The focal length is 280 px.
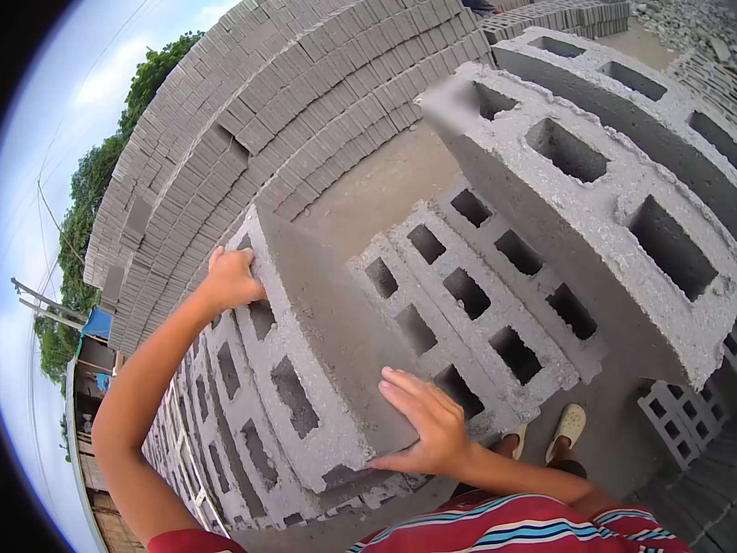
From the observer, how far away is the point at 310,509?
19.1 centimetres

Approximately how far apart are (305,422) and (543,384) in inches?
11.10

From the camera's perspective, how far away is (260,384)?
0.884 ft

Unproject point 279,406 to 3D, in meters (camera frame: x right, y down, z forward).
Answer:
(-0.090, 0.122, 0.243)

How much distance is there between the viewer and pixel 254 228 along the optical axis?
38.6 cm

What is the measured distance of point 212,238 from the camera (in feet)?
7.733

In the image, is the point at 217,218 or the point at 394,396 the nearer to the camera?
the point at 394,396

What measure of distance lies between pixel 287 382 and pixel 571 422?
3.711ft

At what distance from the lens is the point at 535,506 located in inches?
5.78

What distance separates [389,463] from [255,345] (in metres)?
0.187

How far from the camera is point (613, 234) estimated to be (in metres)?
0.133

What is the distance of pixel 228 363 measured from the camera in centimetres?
34.9

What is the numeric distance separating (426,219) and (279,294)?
0.293 meters

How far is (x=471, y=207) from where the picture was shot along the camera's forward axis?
0.443 metres

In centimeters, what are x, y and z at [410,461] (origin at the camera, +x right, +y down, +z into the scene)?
(3.2, 17.4, 22.4)

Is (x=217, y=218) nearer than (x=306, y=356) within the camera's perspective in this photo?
No

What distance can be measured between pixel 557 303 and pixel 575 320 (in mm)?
34

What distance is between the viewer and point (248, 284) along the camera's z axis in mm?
306

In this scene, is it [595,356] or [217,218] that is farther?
[217,218]

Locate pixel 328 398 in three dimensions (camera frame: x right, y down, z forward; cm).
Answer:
(-3.5, 9.6, 21.0)

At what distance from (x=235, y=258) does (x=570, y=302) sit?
1.401 feet
